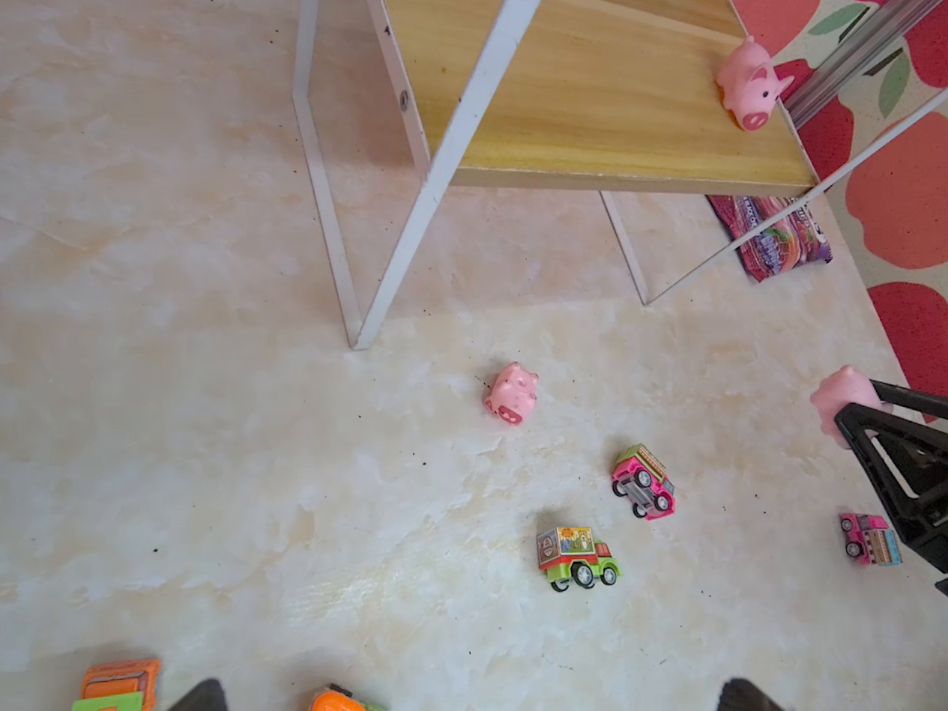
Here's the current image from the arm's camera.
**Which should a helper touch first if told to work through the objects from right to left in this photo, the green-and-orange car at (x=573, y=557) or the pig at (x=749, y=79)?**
the pig

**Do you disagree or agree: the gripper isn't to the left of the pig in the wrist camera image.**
disagree

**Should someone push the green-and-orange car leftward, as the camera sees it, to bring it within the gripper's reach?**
yes

